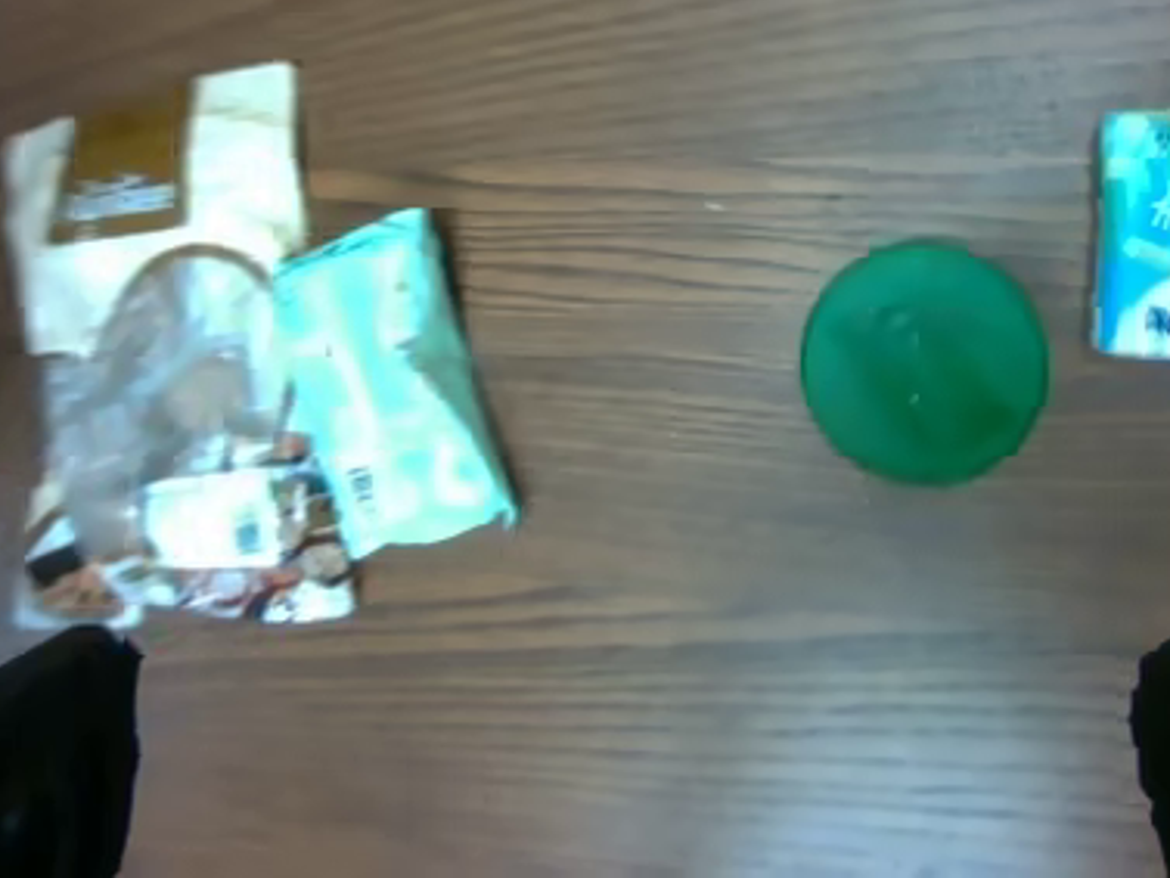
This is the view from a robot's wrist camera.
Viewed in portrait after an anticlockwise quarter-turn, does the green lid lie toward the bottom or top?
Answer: Top
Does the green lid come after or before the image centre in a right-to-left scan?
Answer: Before
